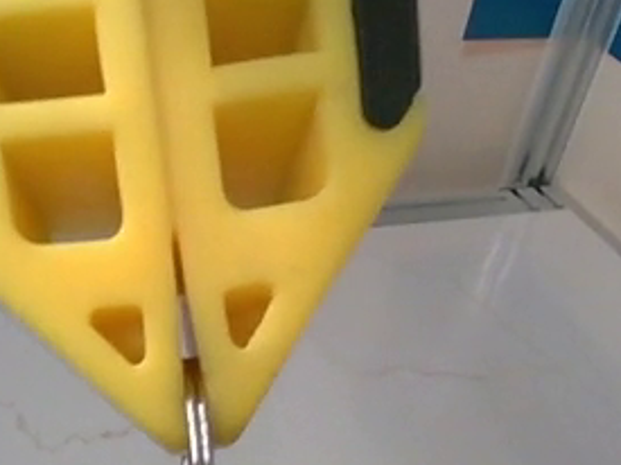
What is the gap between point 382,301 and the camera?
0.735m

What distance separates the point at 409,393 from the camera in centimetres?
64.4

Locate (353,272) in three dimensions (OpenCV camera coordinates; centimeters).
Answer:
(3.5, 3.5, 76.2)

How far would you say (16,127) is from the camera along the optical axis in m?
0.079

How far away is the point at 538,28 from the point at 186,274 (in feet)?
2.896

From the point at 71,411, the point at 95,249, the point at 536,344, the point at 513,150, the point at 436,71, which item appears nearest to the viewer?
the point at 95,249

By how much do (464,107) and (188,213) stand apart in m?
0.875

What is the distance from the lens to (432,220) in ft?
2.887

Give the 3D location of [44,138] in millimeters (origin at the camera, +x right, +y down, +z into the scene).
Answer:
(-24, -8, 80)

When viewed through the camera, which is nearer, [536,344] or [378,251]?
[536,344]

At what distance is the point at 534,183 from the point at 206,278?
3.120ft

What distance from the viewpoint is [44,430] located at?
553 mm

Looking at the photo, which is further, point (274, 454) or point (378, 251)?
point (378, 251)

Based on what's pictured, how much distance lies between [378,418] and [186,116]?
55.5 centimetres

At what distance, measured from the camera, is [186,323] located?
3.48 inches

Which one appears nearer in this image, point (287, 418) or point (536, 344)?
point (287, 418)

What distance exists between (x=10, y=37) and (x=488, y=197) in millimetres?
887

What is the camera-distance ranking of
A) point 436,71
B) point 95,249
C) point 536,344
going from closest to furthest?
point 95,249 < point 536,344 < point 436,71

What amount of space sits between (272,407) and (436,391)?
126mm

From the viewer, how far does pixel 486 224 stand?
86.5 centimetres

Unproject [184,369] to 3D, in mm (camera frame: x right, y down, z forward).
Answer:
(-13, 14, 86)

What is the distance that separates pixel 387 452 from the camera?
23.27 inches

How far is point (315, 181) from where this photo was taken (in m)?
0.089
